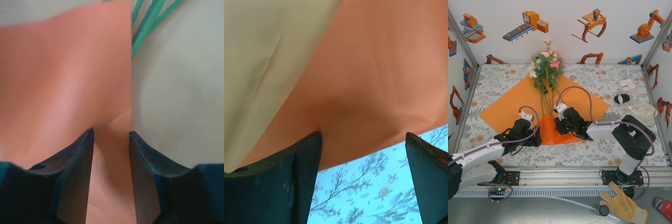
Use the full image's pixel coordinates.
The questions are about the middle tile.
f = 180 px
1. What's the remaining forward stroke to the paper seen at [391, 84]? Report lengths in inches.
1.6 in more.
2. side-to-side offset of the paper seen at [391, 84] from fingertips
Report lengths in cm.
Something like 2.5 cm to the right.
